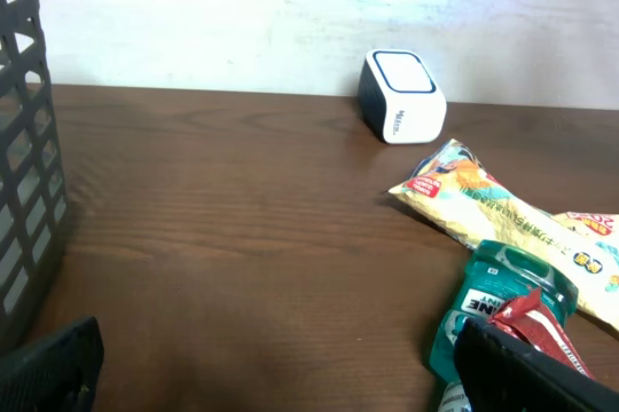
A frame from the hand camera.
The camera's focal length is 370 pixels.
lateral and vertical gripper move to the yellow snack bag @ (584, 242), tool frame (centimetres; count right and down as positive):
[+25, +8]
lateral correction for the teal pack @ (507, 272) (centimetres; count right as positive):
+17
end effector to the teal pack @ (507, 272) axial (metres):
0.15
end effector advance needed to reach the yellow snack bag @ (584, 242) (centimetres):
18
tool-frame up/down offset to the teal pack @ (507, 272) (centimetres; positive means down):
+9
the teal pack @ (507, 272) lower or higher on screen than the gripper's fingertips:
higher
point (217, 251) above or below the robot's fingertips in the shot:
above
